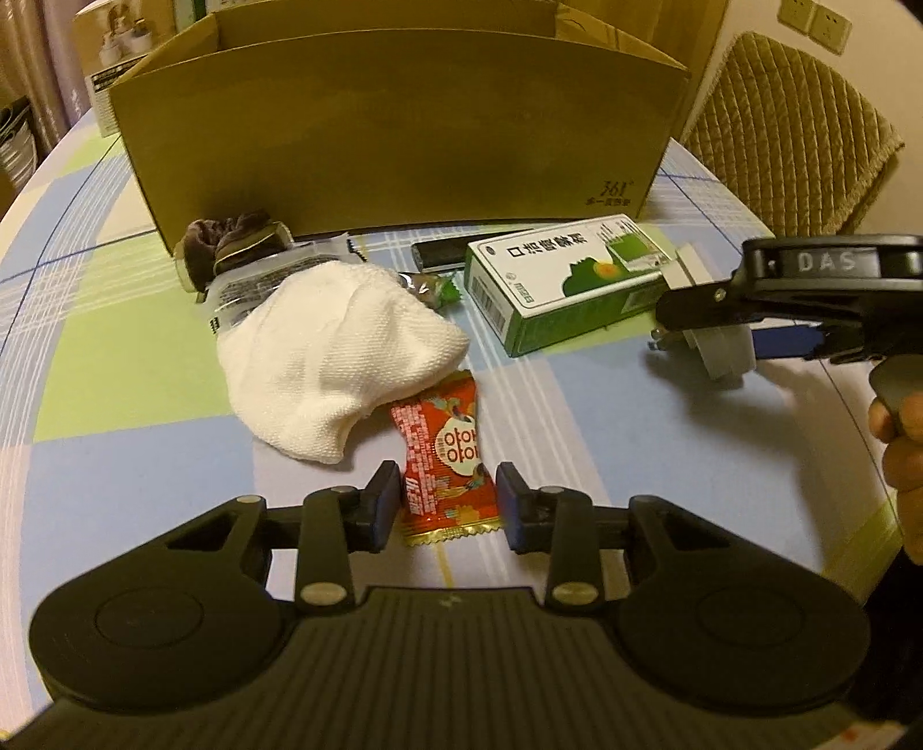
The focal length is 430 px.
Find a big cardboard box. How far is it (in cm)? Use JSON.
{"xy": [357, 113], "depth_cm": 18.9}
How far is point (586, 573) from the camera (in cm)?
6.6
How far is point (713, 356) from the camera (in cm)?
18.8
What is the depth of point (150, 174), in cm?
18.1
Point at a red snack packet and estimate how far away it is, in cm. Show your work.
Position in the image: (450, 493)
Endpoints: (427, 389), (454, 537)
Size in the image = √((454 - 427)² + (537 - 389)²) = 150 px
True size ≈ 5.8 cm
Distance = focal length × true size / size in the image = 430 × 5.8 / 150 = 16.6 cm
